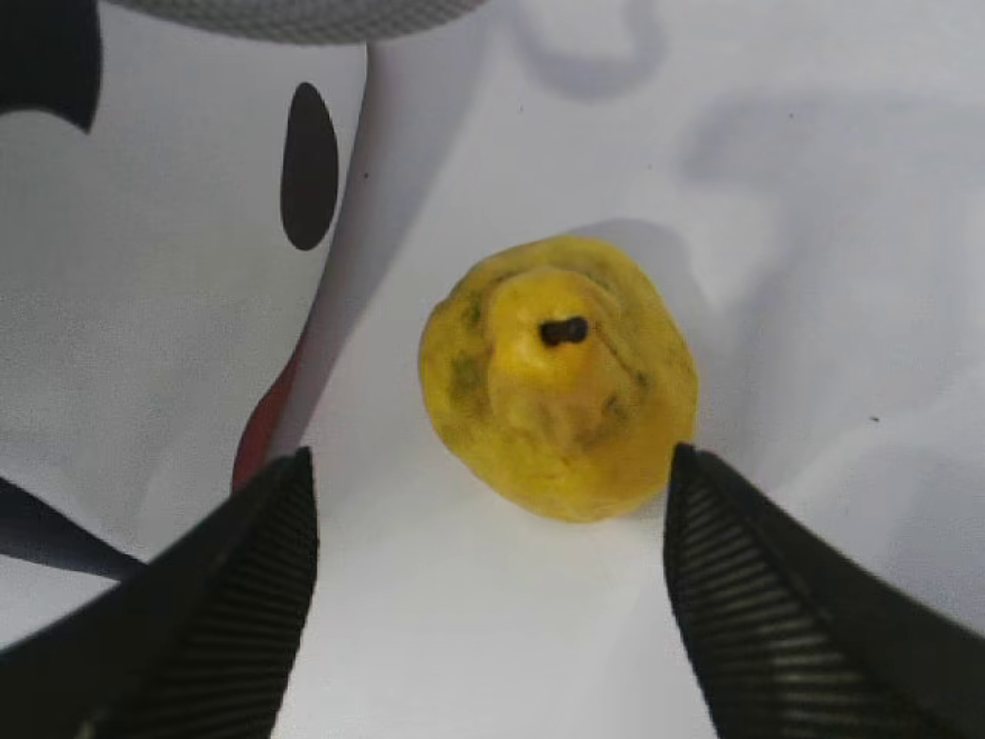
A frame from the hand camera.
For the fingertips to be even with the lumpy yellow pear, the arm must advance 2.8 cm.
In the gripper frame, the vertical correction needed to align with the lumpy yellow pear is 0.7 cm up.
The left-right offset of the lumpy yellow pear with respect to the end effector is 1.4 cm to the right.
